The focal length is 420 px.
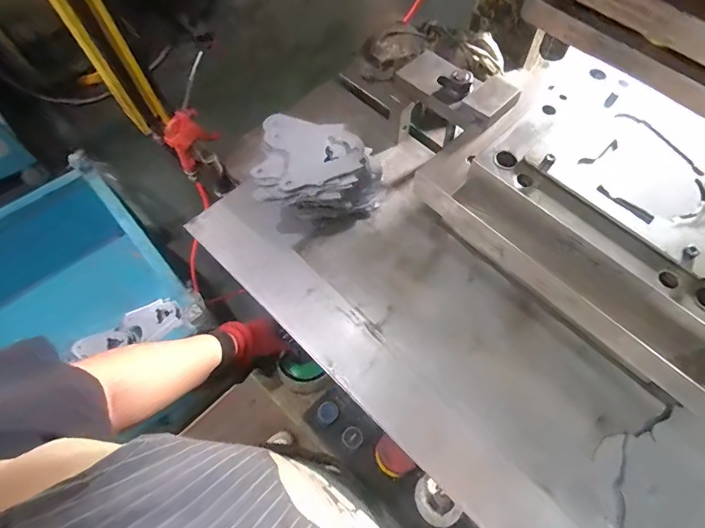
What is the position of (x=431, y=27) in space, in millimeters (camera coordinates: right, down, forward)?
(161, -476, 818)

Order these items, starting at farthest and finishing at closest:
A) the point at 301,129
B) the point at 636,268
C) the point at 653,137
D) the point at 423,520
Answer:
the point at 301,129 → the point at 423,520 → the point at 653,137 → the point at 636,268

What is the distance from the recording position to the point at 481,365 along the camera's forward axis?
0.574 meters

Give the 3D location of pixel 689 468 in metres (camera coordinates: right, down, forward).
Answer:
(0.429, 0.260, 0.513)

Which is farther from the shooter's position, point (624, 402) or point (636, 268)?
point (624, 402)

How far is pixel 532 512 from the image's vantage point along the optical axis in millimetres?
508

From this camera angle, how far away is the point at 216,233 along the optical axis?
694mm

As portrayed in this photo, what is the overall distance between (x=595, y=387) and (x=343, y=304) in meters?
0.368

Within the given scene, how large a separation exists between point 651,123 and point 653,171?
81mm

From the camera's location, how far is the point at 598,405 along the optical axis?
21.39 inches

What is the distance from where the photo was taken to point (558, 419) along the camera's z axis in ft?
1.769

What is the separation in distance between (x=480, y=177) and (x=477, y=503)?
40.0cm

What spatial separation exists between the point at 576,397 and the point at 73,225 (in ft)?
5.236

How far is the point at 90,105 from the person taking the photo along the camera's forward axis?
2.228 metres

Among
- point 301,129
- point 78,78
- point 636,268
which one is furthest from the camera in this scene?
point 78,78

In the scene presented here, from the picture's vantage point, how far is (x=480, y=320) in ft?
1.981

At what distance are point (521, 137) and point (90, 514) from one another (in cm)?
53.1

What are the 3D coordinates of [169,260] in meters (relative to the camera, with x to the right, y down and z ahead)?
(-0.700, -0.017, 1.691)

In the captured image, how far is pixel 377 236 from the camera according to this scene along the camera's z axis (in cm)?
68.4

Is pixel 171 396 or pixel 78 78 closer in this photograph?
pixel 171 396

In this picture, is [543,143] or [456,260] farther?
[456,260]

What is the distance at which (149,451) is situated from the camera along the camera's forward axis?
0.275m

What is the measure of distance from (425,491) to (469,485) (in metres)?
0.082
